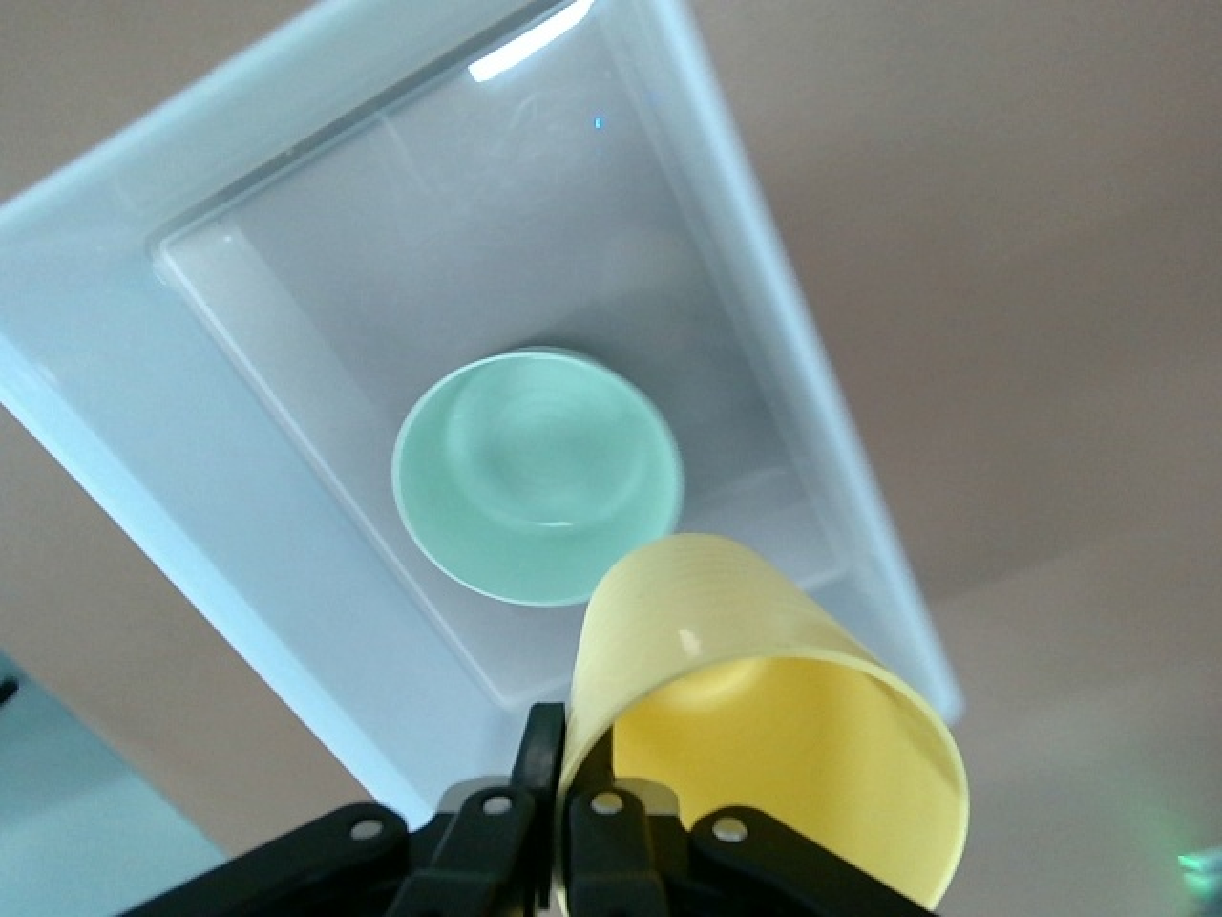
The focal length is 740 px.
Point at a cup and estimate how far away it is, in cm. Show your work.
Location: (537, 469)
Endpoints: (427, 557), (636, 390)
Size in pixels = √((636 - 427)² + (557 - 390)²) = 268 px
Real size ≈ 12.2 cm
Depth = focal length × real size / size in pixels = 740 × 12.2 / 268 = 33.7 cm
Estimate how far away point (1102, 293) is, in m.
0.32
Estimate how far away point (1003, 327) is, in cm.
32.6
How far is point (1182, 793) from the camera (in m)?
0.47
